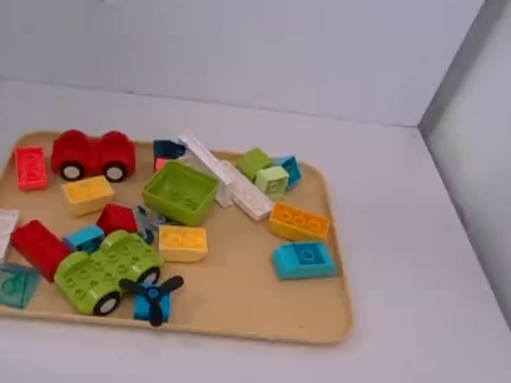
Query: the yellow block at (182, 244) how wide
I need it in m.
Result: 0.047 meters wide.
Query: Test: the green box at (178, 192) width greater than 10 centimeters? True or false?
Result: false
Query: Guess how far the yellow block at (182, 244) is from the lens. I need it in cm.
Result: The yellow block at (182, 244) sits about 49.7 centimeters away.
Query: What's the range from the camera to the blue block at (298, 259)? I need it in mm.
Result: The depth is 508 millimeters.
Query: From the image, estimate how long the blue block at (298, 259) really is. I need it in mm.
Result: I'd guess 61 millimeters.
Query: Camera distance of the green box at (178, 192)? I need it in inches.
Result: 21.6 inches, roughly.
